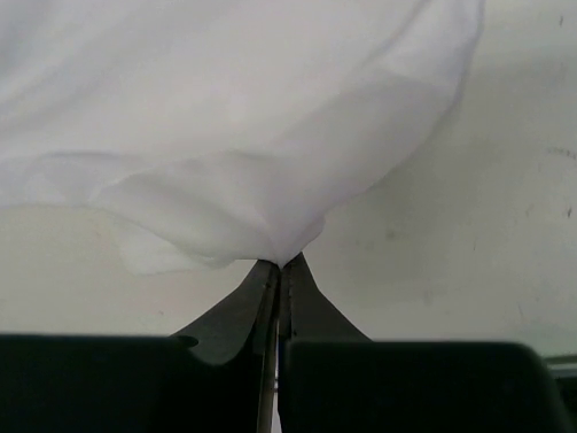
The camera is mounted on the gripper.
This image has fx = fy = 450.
pixel 298,374 distance to camera (centimetres):
3.3
farther target (pixel 224,37, pixel 72,238):
pixel 72,238
depth reading for pixel 525,111 (centimetres):
22.6
depth separation pixel 508,61 to pixel 527,273 (centimetres):
4.9
estimated 3D distance, pixel 527,273 to pixel 298,374 (centimetres):
27.6
estimated 3D distance, pixel 508,61 to pixel 390,114 (centimetres):
6.3
viewer distance to pixel 390,114 (centimetres):
23.7
